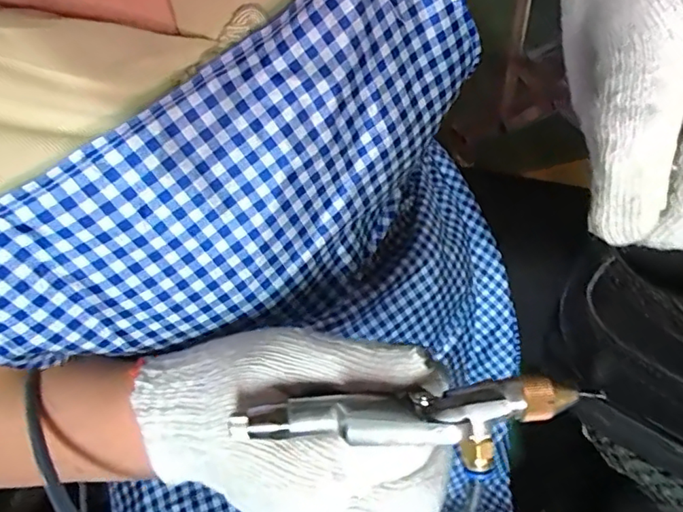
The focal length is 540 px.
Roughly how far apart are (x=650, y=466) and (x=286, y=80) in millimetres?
217

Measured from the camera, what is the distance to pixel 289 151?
22.3 centimetres

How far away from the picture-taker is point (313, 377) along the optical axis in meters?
0.21

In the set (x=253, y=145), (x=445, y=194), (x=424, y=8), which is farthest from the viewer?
(x=445, y=194)

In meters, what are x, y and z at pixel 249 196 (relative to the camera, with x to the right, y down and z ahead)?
(-0.038, -0.025, 0.223)

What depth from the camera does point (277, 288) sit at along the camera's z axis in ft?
0.83

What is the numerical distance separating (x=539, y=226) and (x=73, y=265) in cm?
44.8

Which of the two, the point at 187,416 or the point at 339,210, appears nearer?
the point at 187,416

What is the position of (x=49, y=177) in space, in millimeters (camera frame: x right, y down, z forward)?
(-101, -27, 187)

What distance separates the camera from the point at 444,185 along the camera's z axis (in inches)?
19.54

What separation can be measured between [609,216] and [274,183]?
0.13 meters

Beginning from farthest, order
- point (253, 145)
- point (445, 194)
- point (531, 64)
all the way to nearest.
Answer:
point (531, 64), point (445, 194), point (253, 145)

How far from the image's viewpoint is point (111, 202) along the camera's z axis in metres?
0.20

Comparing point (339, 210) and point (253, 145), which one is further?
point (339, 210)

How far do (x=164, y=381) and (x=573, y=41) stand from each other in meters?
0.22

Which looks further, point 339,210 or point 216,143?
point 339,210

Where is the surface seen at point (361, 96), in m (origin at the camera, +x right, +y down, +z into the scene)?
(0.009, -0.071, 0.236)

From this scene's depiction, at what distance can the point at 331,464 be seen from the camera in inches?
7.79

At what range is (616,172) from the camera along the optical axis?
16.1 centimetres

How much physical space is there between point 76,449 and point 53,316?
0.07m

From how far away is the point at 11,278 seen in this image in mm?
202

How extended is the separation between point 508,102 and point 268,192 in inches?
39.83

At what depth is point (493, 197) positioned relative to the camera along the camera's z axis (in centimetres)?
55.4
